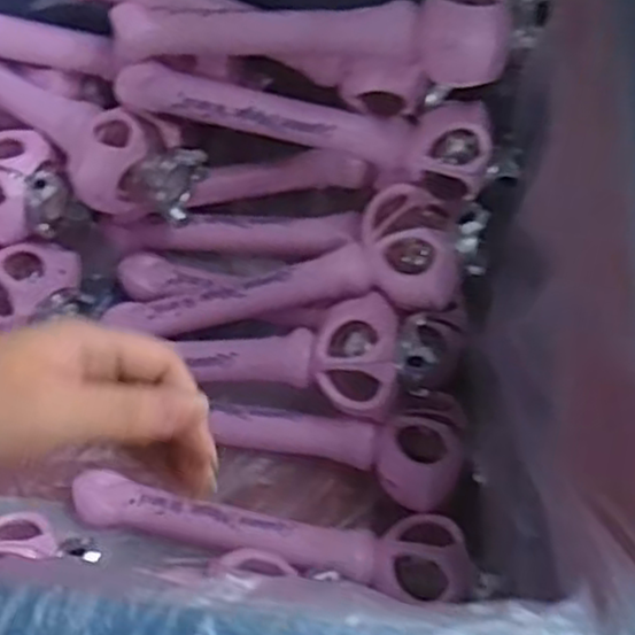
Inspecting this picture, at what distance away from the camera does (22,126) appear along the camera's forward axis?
804 millimetres

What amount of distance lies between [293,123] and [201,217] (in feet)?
0.478

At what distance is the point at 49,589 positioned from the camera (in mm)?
344

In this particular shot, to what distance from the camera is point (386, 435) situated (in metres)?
0.726

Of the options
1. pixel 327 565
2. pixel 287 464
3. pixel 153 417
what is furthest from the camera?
pixel 287 464

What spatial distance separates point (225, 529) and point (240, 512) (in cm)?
1.9

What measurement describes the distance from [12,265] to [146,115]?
18.8 cm

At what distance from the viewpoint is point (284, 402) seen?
0.773 metres

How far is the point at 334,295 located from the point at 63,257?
0.263 m

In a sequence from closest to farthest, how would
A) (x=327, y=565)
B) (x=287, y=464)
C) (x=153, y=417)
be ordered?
(x=153, y=417) → (x=327, y=565) → (x=287, y=464)

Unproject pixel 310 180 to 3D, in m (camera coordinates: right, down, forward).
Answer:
(-0.007, -0.137, 0.858)

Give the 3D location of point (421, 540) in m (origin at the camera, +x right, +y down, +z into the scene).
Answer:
(0.085, 0.182, 0.697)

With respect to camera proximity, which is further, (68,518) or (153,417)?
(68,518)

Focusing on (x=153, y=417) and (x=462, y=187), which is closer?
(x=153, y=417)

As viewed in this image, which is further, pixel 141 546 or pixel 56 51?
pixel 56 51

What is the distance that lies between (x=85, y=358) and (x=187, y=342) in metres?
0.428

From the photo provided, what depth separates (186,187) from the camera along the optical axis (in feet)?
2.597

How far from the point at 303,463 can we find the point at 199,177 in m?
0.284

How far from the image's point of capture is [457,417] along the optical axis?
714 millimetres

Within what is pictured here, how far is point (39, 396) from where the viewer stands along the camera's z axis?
307 mm

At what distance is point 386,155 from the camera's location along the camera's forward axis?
776 mm

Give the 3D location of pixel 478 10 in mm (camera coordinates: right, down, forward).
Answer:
(127, -243, 684)

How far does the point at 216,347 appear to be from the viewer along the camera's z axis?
74.9 cm
